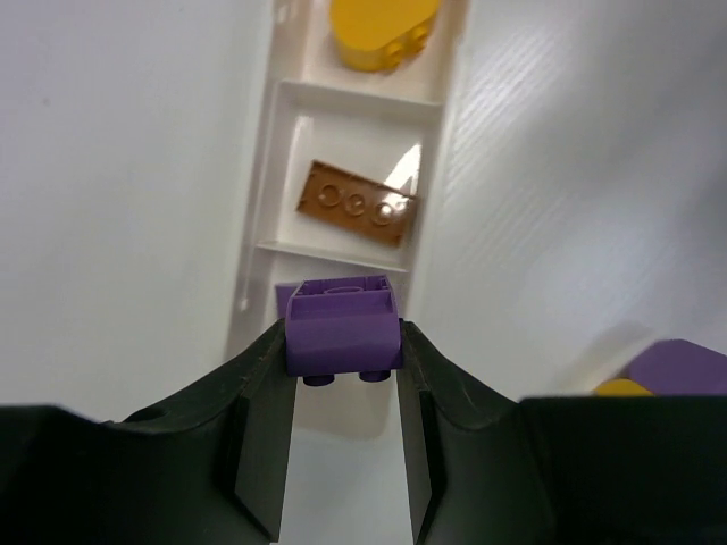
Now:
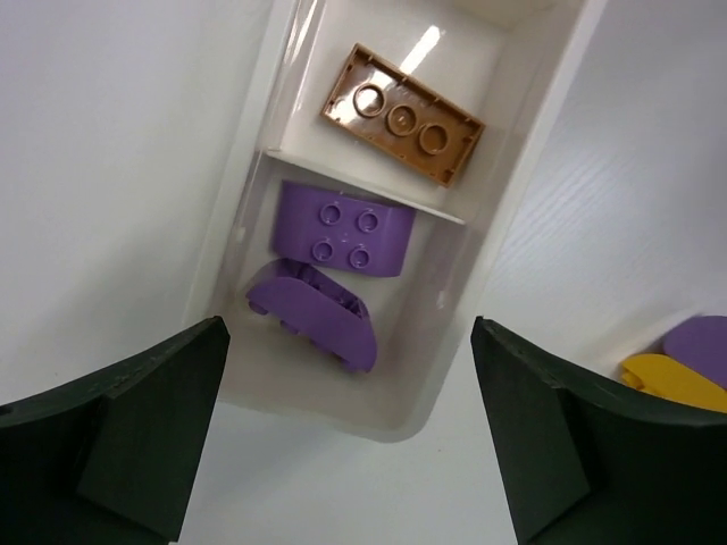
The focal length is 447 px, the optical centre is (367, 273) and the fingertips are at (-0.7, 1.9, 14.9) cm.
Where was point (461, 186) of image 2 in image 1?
[409, 245]
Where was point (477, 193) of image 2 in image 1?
[414, 247]
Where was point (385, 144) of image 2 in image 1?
[348, 224]
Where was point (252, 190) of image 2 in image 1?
[254, 272]
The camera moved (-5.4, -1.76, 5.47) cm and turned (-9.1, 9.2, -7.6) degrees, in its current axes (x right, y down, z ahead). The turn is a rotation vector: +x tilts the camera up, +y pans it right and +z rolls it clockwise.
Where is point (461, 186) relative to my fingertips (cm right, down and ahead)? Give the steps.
Match in image 1: (409, 245)
Lens distortion: small
Without the rotation = (409, 245) rotated by (9.1, -9.2, 7.6) degrees = (345, 174)
Shift in x = 345 - 461 = -116 px
Pixels from centre = 345 - 367 = -22 px
Depth = (focal length * move right - pixels from centre * move ahead) / shift = (447 * (-5.4) - (-22) * 5.47) / (-116) = (-2413.8 - (-120.34)) / (-116) = -2293.46 / (-116) = 19.8 cm
Right of the camera = (x - centre x) * depth / focal length = (461 - 367) * 19.8 / 447 = 4.2 cm
Down from the camera = (y - centre y) * depth / focal length = (186 - 273) * 19.8 / 447 = -3.9 cm
Offset = (right, down, depth) - fingertips = (4.2, -3.9, 19.8) - (-0.7, 1.9, 14.9) = (4.9, -5.8, 4.9) cm
Between the fingers? no
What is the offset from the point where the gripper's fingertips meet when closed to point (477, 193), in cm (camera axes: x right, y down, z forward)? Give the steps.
Match in image 1: (414, 247)
Lens distortion: small
Without the rotation = (414, 247) rotated by (9.1, -9.2, 7.6) degrees = (350, 177)
Shift in x = 350 - 477 = -127 px
Pixels from centre = 350 - 367 = -17 px
Depth = (focal length * move right - pixels from centre * move ahead) / shift = (447 * (-5.4) - (-17) * 5.47) / (-127) = (-2413.8 - (-92.99)) / (-127) = -2320.81 / (-127) = 18.3 cm
Right of the camera = (x - centre x) * depth / focal length = (477 - 367) * 18.3 / 447 = 4.5 cm
Down from the camera = (y - centre y) * depth / focal length = (193 - 273) * 18.3 / 447 = -3.3 cm
Offset = (right, down, depth) - fingertips = (4.5, -3.3, 18.3) - (-0.7, 1.9, 14.9) = (5.2, -5.2, 3.4) cm
Between the fingers? no
